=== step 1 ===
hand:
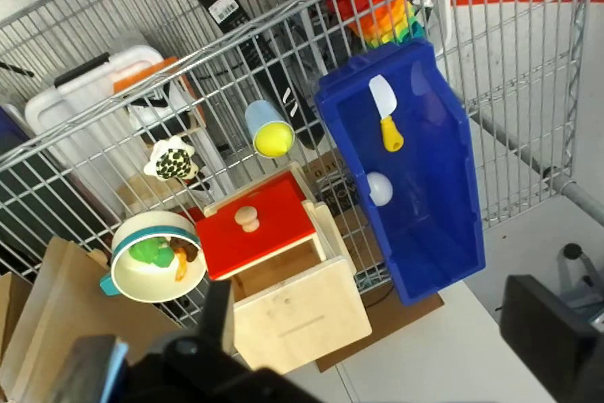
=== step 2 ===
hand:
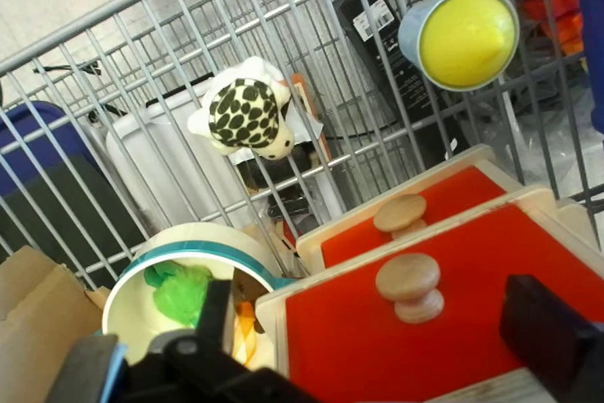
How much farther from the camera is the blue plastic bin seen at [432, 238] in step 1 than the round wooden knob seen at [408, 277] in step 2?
56.2 cm
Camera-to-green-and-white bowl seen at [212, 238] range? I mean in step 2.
32.9 cm
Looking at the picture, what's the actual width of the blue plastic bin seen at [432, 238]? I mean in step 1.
13.4 cm
